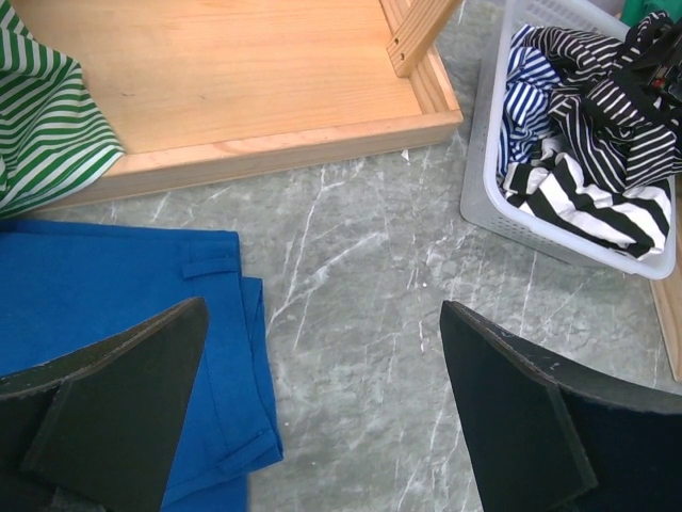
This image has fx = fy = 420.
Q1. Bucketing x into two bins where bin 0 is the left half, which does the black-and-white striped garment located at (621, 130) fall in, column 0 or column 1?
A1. column 1

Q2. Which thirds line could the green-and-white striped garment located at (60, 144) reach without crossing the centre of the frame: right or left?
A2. left

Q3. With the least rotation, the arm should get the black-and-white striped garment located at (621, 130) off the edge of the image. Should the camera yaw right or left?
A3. left

